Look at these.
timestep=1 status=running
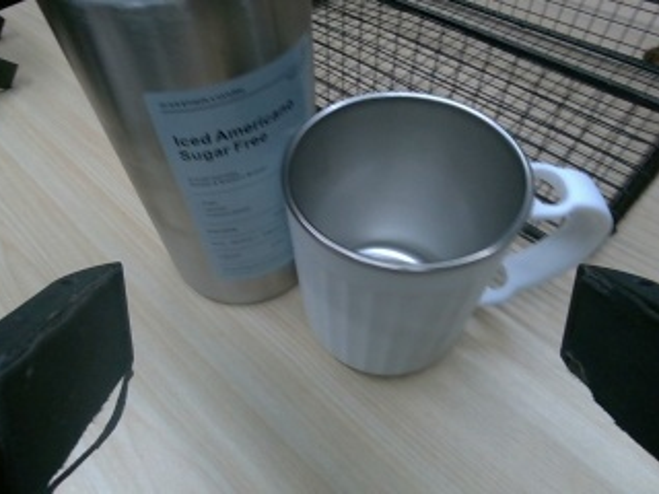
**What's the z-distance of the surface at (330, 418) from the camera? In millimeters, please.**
Approx. 203 millimetres

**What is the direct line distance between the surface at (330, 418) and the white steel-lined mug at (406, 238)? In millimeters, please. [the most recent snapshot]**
Approx. 102 millimetres

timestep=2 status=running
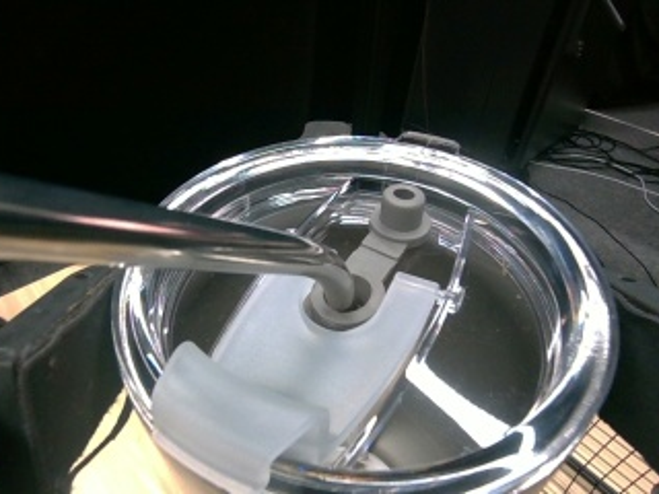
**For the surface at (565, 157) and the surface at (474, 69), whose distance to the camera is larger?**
The surface at (565, 157)

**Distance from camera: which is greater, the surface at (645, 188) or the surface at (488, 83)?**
The surface at (645, 188)

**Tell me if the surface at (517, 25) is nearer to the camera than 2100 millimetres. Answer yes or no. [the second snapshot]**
Yes

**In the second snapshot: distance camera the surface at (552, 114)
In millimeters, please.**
Approx. 1582 millimetres

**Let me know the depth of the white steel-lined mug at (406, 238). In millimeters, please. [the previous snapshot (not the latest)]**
Approx. 245 millimetres

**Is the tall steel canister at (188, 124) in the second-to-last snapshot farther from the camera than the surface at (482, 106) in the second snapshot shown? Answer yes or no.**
No

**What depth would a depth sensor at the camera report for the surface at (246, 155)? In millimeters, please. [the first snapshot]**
Approx. 160 millimetres

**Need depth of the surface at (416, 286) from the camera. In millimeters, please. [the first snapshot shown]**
Approx. 140 millimetres

